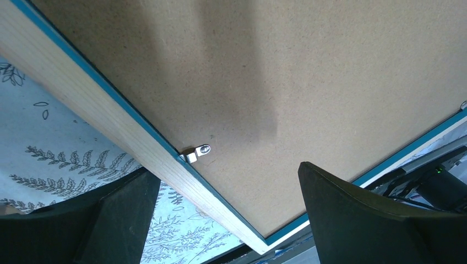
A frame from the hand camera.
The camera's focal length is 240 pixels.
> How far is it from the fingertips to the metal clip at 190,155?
My estimate: 2.8 centimetres.
